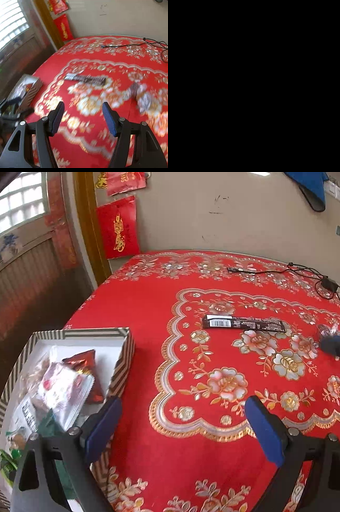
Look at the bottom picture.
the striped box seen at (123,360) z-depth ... 7 inches
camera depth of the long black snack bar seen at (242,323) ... 9 inches
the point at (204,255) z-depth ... 19 inches
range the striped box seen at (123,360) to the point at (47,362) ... 5 inches
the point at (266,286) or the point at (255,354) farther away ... the point at (266,286)
